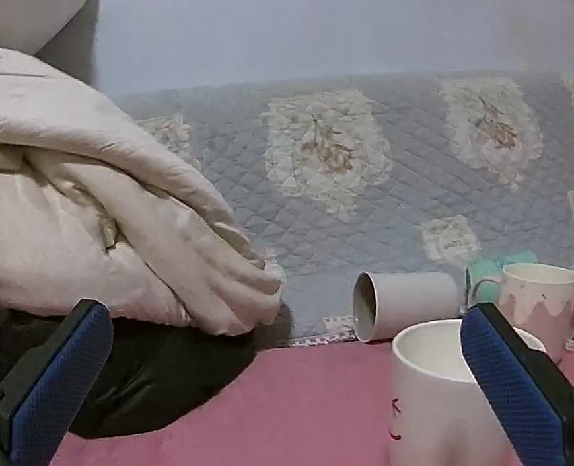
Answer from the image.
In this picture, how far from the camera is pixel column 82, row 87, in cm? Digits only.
39.1

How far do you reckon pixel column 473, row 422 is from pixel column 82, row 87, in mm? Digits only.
452

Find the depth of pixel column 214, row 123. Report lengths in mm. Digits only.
607

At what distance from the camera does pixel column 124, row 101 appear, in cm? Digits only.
62.3

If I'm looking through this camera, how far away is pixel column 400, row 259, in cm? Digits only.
57.6

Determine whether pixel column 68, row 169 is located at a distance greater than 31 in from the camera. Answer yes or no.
No

